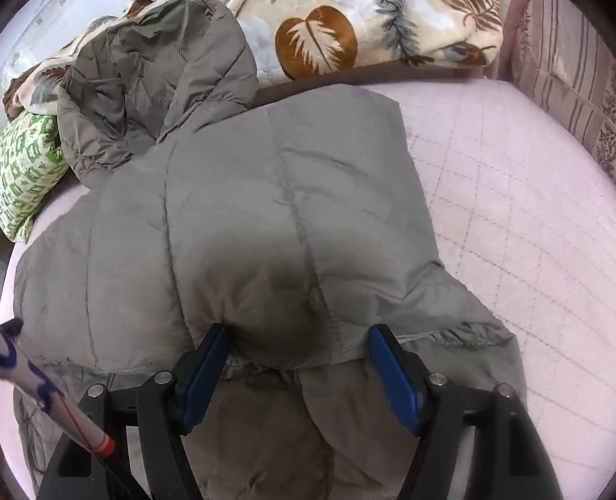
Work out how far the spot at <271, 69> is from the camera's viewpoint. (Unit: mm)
283 millimeters.
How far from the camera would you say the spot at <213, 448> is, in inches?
3.5 inches.
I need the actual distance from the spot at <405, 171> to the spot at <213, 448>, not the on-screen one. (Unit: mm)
176 millimeters.
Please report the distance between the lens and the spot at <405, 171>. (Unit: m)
0.123 meters.
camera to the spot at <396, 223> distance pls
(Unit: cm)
10.6 centimeters.
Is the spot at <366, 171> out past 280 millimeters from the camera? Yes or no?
No.
